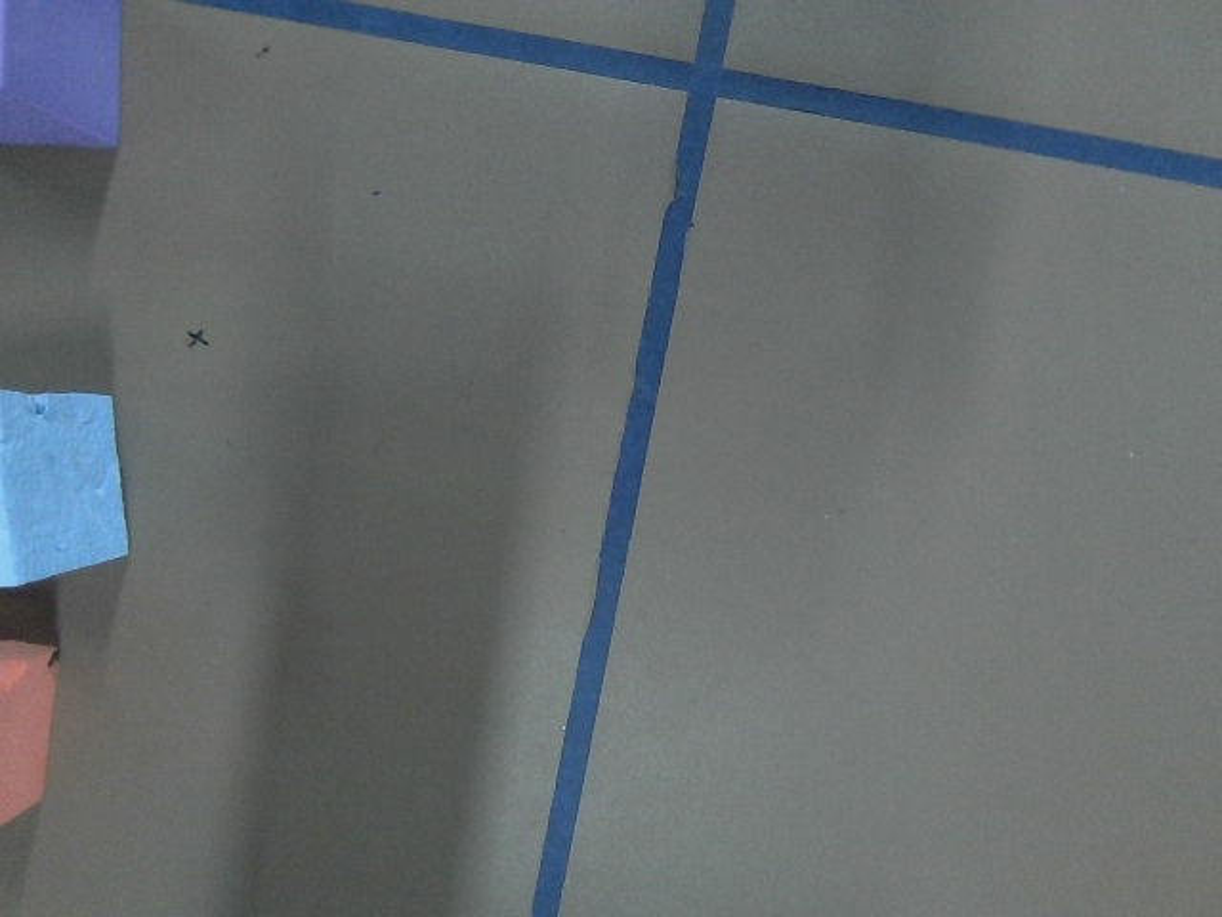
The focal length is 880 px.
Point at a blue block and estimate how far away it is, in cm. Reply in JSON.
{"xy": [62, 495], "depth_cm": 30.1}
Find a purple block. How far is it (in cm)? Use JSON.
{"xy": [58, 42], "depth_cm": 28.6}
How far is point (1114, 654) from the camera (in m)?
0.325
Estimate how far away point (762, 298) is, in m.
0.321
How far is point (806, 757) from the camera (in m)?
0.329
